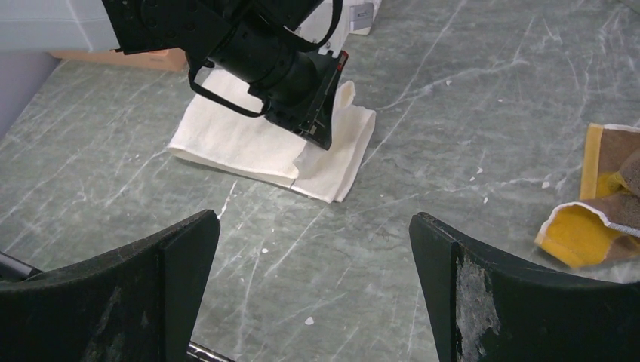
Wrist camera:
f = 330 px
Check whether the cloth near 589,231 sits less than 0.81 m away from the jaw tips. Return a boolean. True
